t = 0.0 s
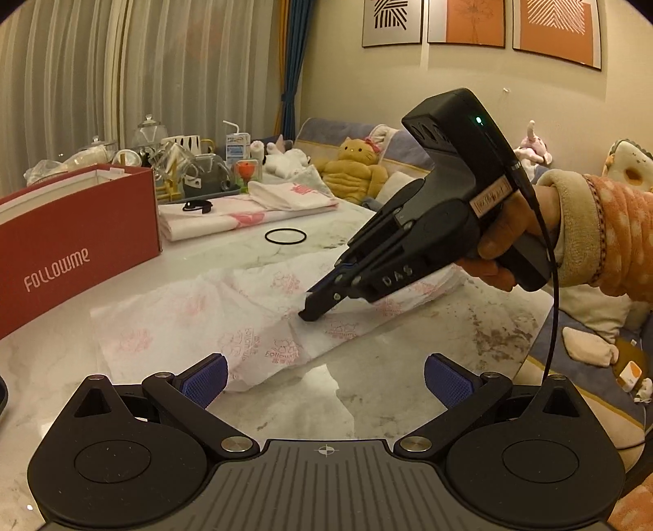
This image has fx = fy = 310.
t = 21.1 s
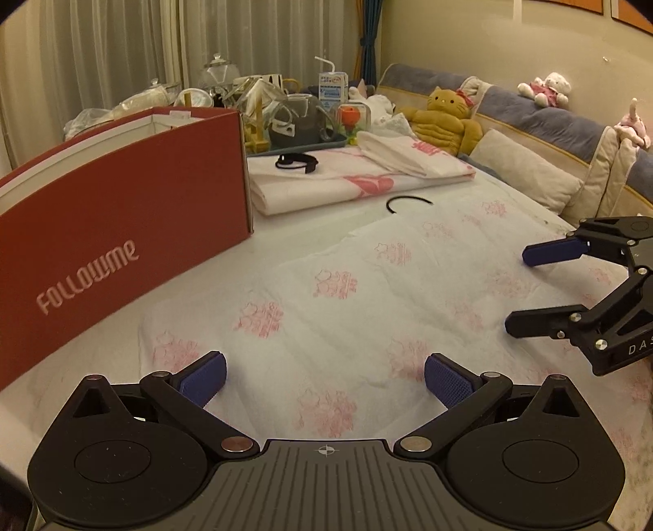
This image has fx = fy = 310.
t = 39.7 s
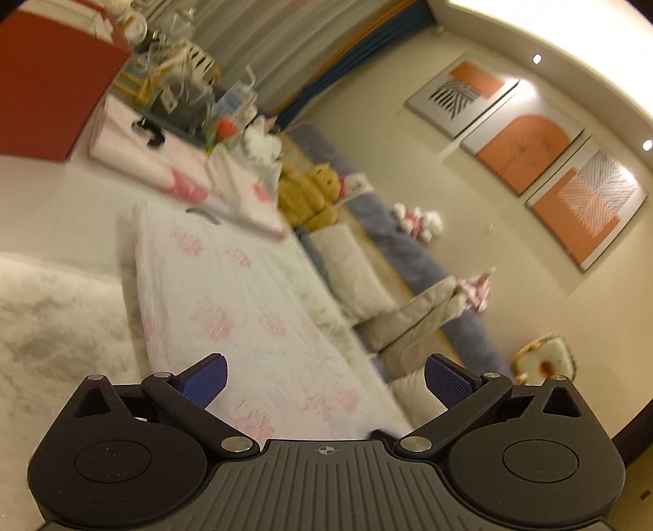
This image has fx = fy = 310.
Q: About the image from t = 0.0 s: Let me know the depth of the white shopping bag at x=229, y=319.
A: 22.0 centimetres
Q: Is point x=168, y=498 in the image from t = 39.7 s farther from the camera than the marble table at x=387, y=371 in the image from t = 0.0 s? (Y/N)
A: N
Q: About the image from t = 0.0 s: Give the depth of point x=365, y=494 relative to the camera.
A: 4.5 centimetres
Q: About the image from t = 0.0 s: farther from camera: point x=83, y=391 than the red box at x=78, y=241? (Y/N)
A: N
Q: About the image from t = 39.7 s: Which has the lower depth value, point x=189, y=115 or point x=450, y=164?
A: point x=189, y=115
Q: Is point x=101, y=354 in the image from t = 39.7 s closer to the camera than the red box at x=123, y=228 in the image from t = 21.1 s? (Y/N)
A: Y
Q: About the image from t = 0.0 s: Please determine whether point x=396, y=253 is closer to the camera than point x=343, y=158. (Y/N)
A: Y
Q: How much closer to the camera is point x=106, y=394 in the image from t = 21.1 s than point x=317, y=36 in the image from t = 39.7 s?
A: 161.5 centimetres
